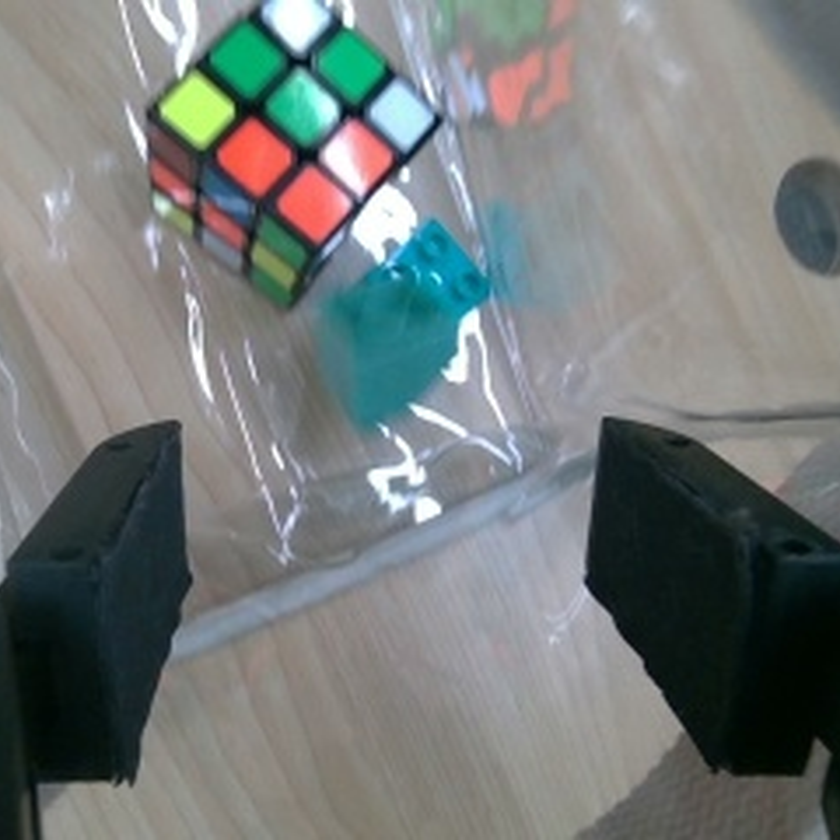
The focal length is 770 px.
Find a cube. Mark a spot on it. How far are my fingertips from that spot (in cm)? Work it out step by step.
Where the fingertips would meet: at (384, 465), depth ≈ 11.2 cm
Cube: at (285, 127), depth ≈ 19.2 cm
Forward = object depth − fingertip depth = 19.2 − 11.2 = 8.0 cm
Right of the fingertips ≈ -1.9 cm
Down from the fingertips ≈ -8.0 cm
Total distance = √(forward² + right² + down²) = √(8.0² + (-1.9)² + (-8.0)²) = 11.5 cm
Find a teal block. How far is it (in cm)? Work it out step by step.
Position in the image: (390, 320)
Edge pixels: (328, 384), (476, 267)
Apparent size = √((476 − 328)² + (384 − 267)²) = 189 px
Real size ≈ 6.0 cm
Distance = focal length × real size ÷ apparent size = 770 × 6.0 ÷ 189 = 24.4 cm
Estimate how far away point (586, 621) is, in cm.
26.5
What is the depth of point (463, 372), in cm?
26.1
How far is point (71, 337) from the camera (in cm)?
23.2
